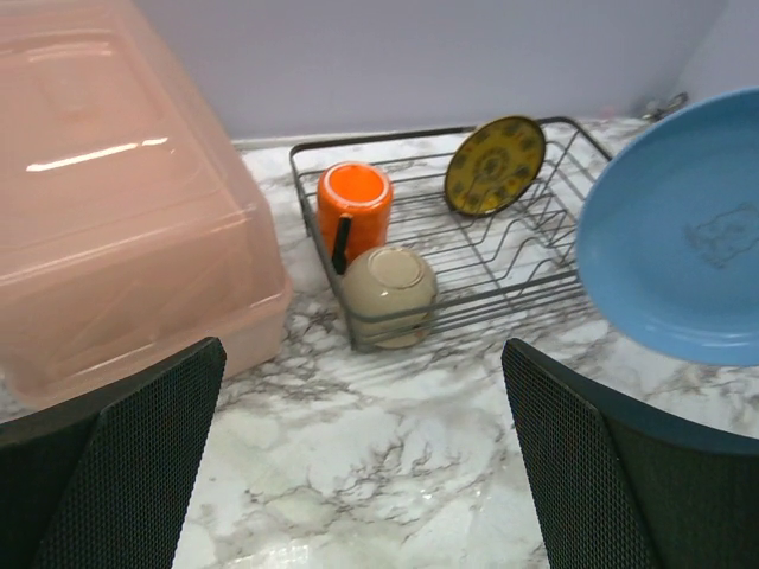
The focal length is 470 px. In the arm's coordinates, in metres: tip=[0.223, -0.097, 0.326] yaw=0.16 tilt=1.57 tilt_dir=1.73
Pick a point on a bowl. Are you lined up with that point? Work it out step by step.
Bowl: at (388, 279)
Where the gripper would land if it went straight down: (335, 548)
Gap right in the image ≈ 0.036 m
Gap up in the image ≈ 0.219 m
Image right, in the arm's axes = (cos(yaw), sin(yaw)) = (cos(0.16), sin(0.16)) = (0.987, 0.159)
Image up, in the arm's axes = (-sin(yaw), cos(yaw)) = (-0.159, 0.987)
Move = gap right * image right + gap up * image up = 0.036 * (0.987, 0.159) + 0.219 * (-0.159, 0.987) = (0.001, 0.222) m
Target = tip + move = (0.223, -0.097) + (0.001, 0.222) = (0.224, 0.125) m
Distance to move = sqrt(0.001^2 + 0.222^2) = 0.222 m
Lined up (within 0.02 m)? 0.222 >= 0.02, so no
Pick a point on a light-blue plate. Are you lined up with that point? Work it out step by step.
Light-blue plate: at (668, 231)
Where the gripper would land if it went straight down: (335, 548)
Gap right in the image ≈ 0.221 m
Gap up in the image ≈ 0.161 m
Image right, in the arm's axes = (cos(yaw), sin(yaw)) = (cos(0.16), sin(0.16)) = (0.987, 0.159)
Image up, in the arm's axes = (-sin(yaw), cos(yaw)) = (-0.159, 0.987)
Move = gap right * image right + gap up * image up = 0.221 * (0.987, 0.159) + 0.161 * (-0.159, 0.987) = (0.193, 0.194) m
Target = tip + move = (0.223, -0.097) + (0.193, 0.194) = (0.416, 0.097) m
Distance to move = sqrt(0.193^2 + 0.194^2) = 0.274 m
Lined up (within 0.02 m)? 0.274 >= 0.02, so no
